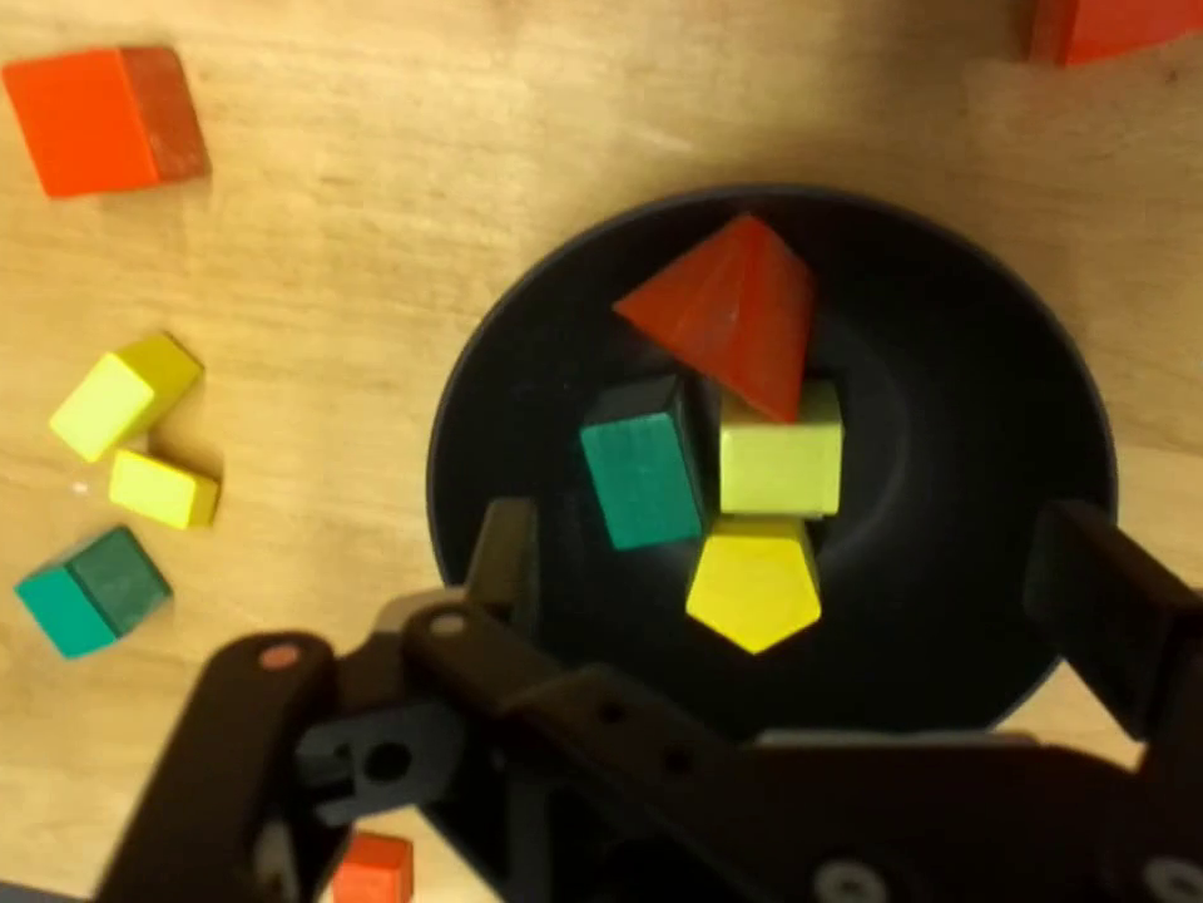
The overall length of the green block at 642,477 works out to 4.7 cm.
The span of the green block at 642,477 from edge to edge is 3.0 cm.
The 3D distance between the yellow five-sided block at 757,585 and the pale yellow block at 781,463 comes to 3.6 cm.
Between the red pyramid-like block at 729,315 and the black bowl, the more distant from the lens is the black bowl.
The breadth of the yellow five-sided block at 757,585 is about 3.5 cm.
